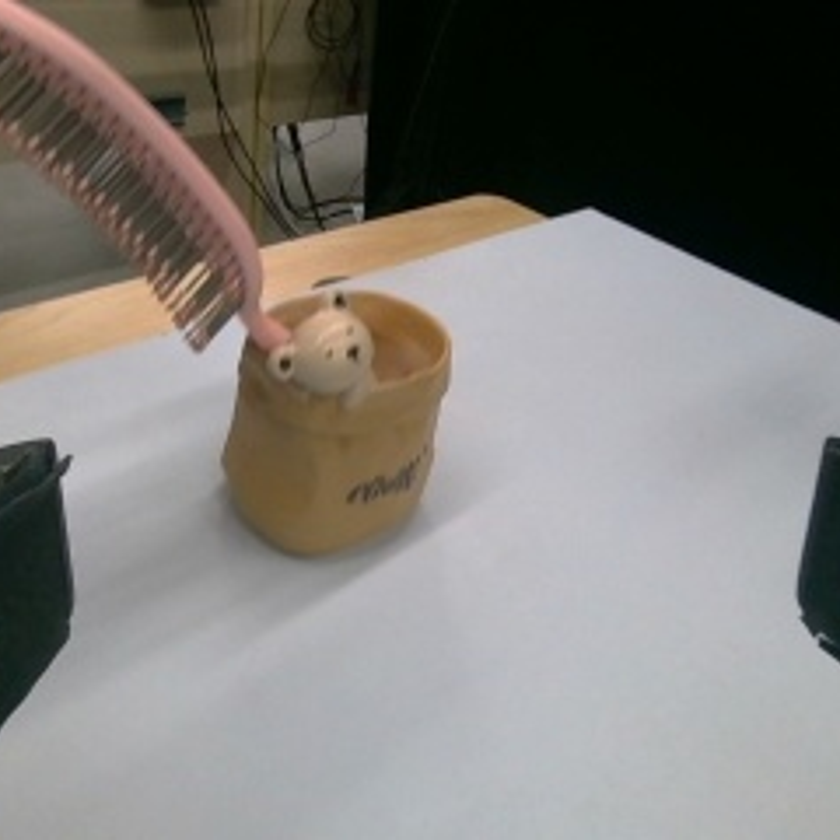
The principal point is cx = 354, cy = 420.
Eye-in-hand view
Operator: In centimetres, what is the displacement from the camera's optical center to the cup? Use the axes x right, y down, z forward.
Robot: (-0.5, 1.3, 26.5)
Operator: Camera-frame coordinates of the comb (x right, y down, z forward), in centimetres?
Robot: (-6.9, -6.8, 19.3)
